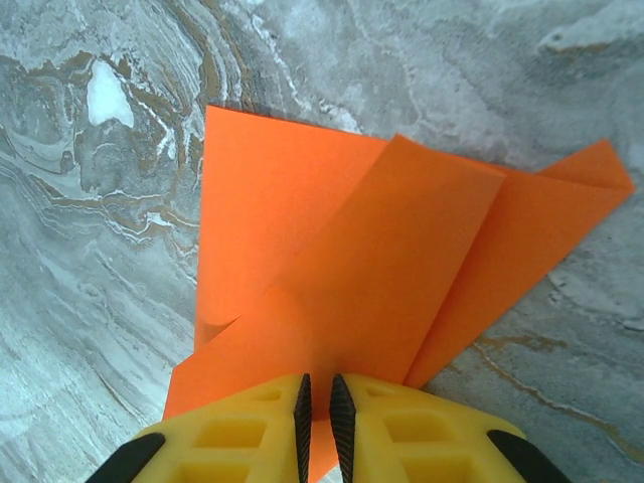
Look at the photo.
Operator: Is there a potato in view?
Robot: no
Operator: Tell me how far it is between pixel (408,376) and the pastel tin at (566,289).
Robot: pastel tin not found
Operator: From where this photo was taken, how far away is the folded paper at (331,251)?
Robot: 0.082m
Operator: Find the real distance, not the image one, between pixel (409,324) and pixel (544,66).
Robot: 0.049m
